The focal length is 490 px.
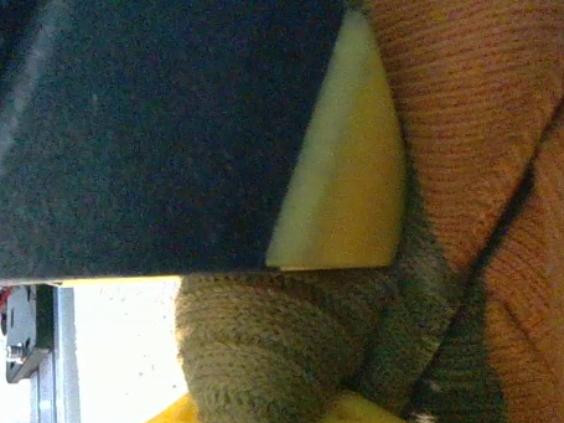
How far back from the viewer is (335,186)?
0.074m

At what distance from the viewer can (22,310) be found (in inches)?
12.40

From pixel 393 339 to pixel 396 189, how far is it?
0.029m

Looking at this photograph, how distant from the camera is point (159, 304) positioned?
0.190 m

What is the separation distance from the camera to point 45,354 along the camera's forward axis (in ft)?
0.941

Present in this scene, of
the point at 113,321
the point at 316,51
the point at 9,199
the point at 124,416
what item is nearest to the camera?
the point at 9,199

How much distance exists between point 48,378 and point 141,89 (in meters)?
0.276

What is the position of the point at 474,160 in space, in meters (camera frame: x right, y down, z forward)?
(0.032, -0.008, 0.082)

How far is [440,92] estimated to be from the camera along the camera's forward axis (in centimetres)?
8.2

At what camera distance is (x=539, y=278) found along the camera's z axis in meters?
0.081

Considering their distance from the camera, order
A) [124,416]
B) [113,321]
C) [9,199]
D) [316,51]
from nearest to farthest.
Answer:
[9,199], [316,51], [124,416], [113,321]

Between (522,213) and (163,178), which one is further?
(522,213)

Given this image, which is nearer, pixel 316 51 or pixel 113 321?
pixel 316 51

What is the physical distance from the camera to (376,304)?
8.8 cm

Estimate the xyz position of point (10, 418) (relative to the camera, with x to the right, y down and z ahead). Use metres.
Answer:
(-0.191, 0.146, 0.327)

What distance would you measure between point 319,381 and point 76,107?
0.175 feet

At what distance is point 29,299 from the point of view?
306 mm

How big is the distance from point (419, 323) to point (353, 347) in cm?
1.6

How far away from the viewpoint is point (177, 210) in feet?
0.201

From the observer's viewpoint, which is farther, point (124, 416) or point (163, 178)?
point (124, 416)

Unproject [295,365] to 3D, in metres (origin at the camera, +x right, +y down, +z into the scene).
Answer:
(0.002, 0.024, 0.075)

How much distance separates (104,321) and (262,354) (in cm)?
17.7

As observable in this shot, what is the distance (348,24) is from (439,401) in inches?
2.73
